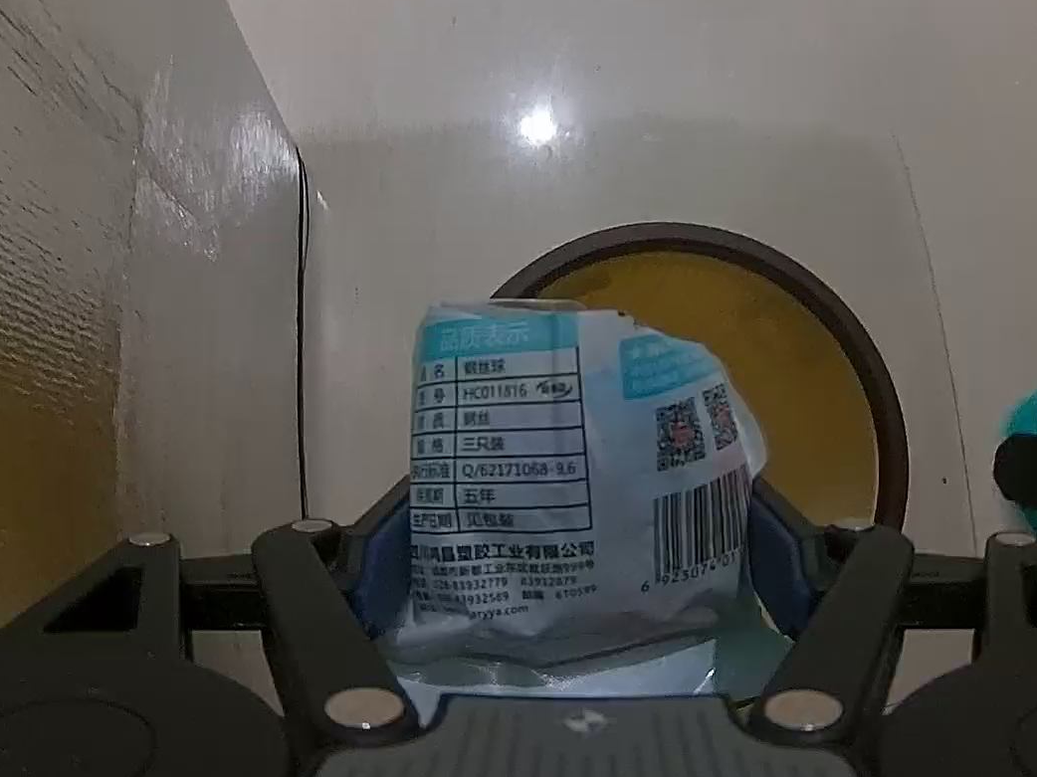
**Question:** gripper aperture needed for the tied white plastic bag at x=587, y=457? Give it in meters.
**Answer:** About 0.057m, judging by the image.

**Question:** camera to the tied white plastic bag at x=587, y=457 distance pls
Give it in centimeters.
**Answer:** Maybe 11.4cm.

